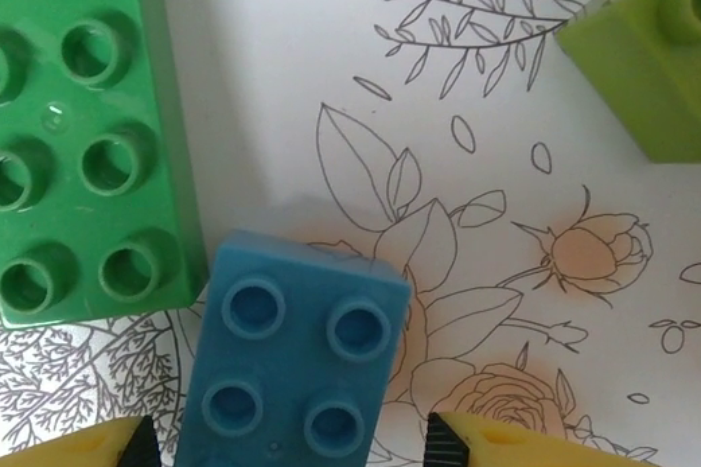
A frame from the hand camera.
Cutting away the image from the bottom up, is the blue brick @ [285, 401] gone before the dark green brick @ [67, 119]?
=> yes
To centre the dark green brick @ [67, 119] in the next shot, should the wrist yaw left or right?
=> left
After turning this image a quarter turn counterclockwise, is the blue brick @ [285, 401] above or below the dark green brick @ [67, 119]?
=> above
Cutting a strip off one side of this photo to lose the lime brick @ [655, 51] but keep the blue brick @ [285, 401], which side should I cut, right or left?
=> right
